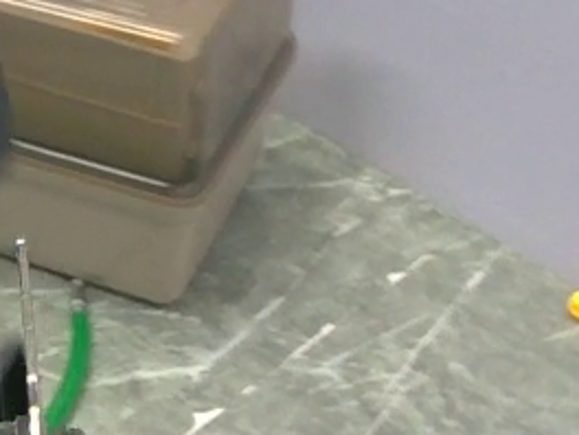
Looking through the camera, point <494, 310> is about 71.5cm away.
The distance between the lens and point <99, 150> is 59.8cm.
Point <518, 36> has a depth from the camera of 70.1cm.
